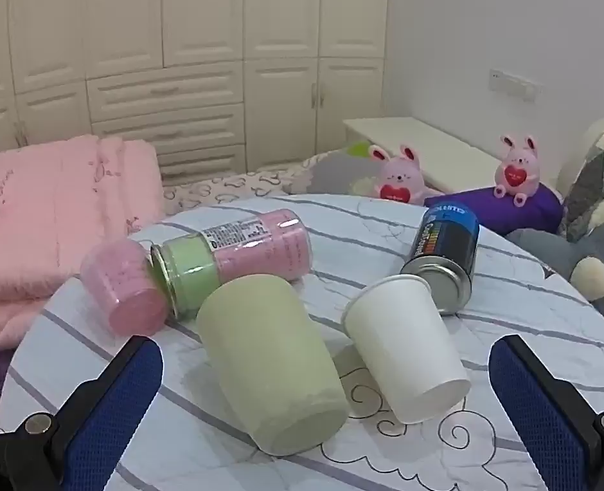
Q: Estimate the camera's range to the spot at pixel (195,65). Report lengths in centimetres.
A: approx. 172.9 cm
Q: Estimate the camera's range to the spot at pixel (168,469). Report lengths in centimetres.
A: approx. 21.3 cm
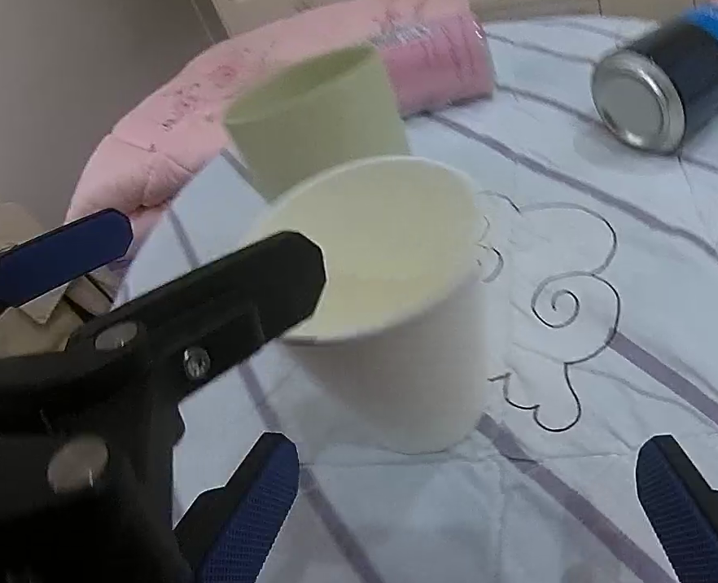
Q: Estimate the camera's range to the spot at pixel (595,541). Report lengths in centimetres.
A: approx. 13.1 cm
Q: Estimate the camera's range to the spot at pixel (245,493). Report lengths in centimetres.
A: approx. 8.9 cm
